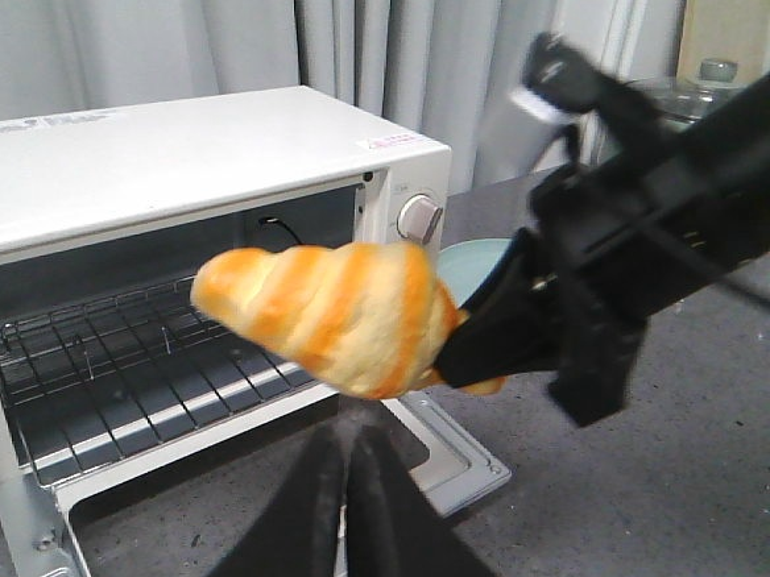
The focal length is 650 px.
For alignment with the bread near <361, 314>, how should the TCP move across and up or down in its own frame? Right: 0.008 meters, down: 0.035 meters
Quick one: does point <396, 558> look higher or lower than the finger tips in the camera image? Lower
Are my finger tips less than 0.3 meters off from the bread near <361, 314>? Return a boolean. True
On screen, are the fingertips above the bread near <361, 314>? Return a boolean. False
